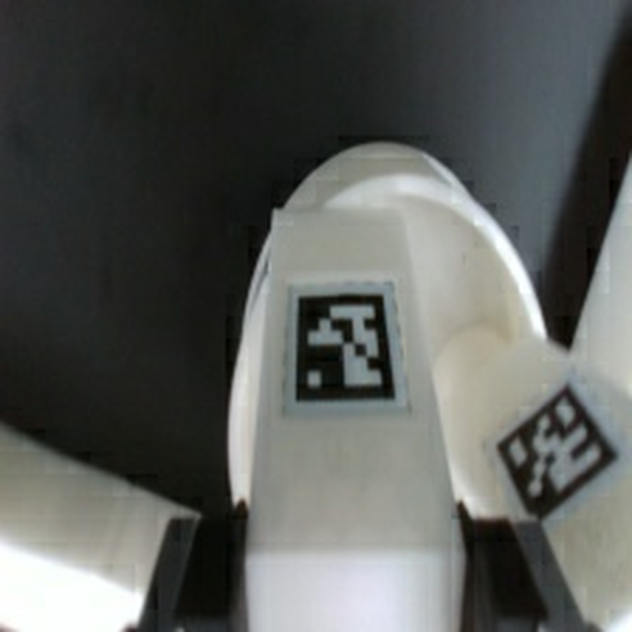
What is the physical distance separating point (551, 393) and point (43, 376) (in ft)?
0.570

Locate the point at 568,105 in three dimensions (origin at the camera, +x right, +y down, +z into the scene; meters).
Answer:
(0.086, -0.040, 0.154)

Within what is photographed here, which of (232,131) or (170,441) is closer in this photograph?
(232,131)

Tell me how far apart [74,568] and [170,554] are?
9.2 cm

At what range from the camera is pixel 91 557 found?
0.151 meters

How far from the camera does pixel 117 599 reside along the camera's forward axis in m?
0.152

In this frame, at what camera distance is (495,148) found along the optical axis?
0.513 ft

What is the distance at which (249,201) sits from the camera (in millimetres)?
158

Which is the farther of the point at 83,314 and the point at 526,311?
the point at 83,314

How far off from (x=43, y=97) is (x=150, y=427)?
0.075m

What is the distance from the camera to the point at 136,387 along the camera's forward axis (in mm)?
171

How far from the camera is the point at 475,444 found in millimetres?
129

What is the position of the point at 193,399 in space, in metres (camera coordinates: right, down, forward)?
(-0.049, 0.019, 0.173)

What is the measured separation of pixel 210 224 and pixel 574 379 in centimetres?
11.8

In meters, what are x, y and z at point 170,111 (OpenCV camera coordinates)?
(-0.051, -0.038, 0.151)

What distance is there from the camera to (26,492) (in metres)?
0.159

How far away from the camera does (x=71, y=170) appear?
154mm

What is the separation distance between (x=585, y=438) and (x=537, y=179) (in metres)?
0.068

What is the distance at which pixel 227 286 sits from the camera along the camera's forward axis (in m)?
0.164

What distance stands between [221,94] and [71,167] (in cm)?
5.4

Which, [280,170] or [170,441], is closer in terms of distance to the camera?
[280,170]
